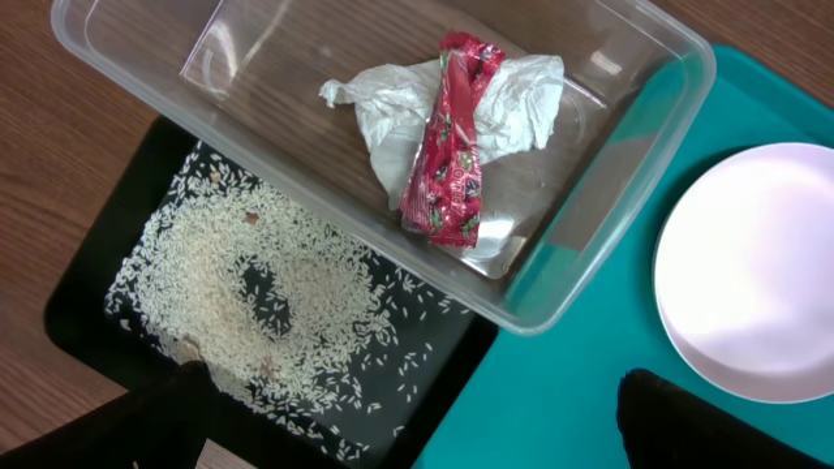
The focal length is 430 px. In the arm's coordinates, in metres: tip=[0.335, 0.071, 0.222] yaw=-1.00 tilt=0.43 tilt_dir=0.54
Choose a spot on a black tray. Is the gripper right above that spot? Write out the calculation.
Black tray: at (91, 306)
Going straight down, the gripper lands at: (413, 273)
Gap right in the picture ≈ -0.239 m
Gap up in the picture ≈ -0.028 m
Picture right, in the arm's axes = (cos(yaw), sin(yaw)) = (cos(-1.00), sin(-1.00)) = (0.540, -0.841)
Picture up, in the arm's axes = (-sin(yaw), cos(yaw)) = (0.841, 0.540)
Move = gap right * picture right + gap up * picture up = -0.239 * (0.540, -0.841) + (-0.028) * (0.841, 0.540) = (-0.153, 0.186) m
Goal = tip + move = (0.335, 0.071) + (-0.153, 0.186) = (0.182, 0.257) m
Distance to move = sqrt((-0.153)^2 + 0.186^2) = 0.241 m
Lined up (within 0.02 m)? 0.241 >= 0.02, so no
